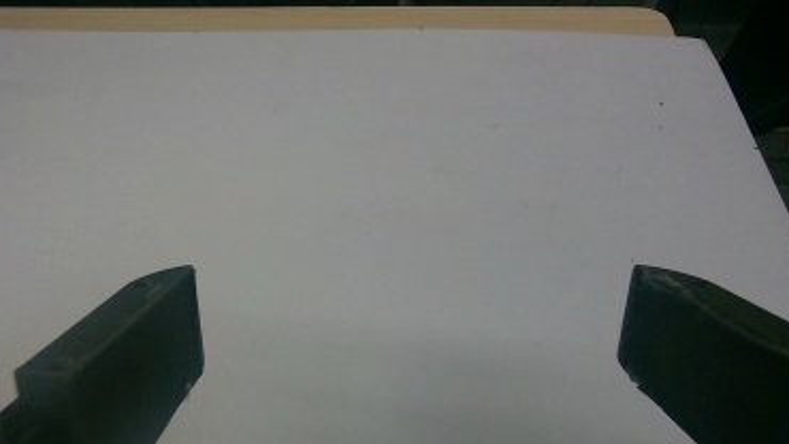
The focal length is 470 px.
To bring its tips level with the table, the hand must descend 8 cm.
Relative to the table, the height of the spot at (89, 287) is 0 cm.
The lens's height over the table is 18 cm.
